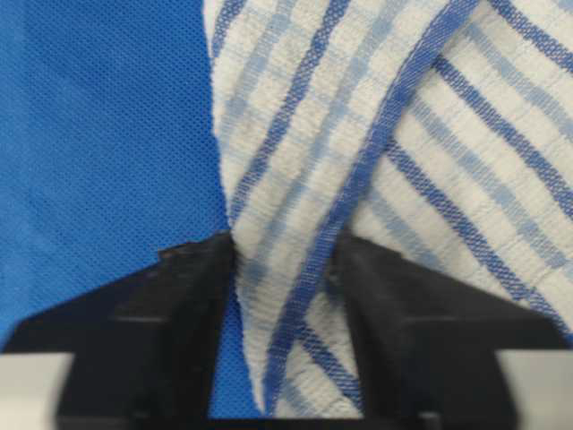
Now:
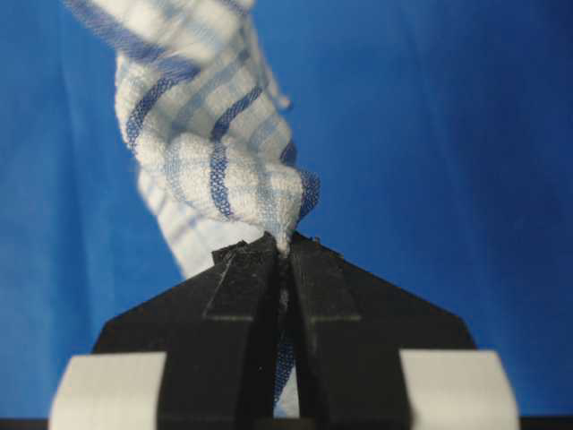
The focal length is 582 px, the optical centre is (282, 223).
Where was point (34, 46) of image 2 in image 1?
out of view
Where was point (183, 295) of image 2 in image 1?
on the gripper
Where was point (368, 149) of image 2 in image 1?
out of view
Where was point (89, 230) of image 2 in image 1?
out of view
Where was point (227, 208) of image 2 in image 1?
moved
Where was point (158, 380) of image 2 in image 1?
on the gripper
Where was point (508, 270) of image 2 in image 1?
out of view
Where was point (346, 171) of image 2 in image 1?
out of view
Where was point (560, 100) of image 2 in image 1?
out of view
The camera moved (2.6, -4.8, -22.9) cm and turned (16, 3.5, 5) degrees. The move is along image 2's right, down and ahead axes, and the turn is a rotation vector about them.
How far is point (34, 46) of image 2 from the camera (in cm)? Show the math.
Same point in image 1: out of view, so can't triangulate
Depth by eye ≈ 46.9 cm
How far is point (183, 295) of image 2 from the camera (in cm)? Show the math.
Same point in image 1: it moves with the camera, so can't triangulate
Depth by eye ≈ 10.1 cm
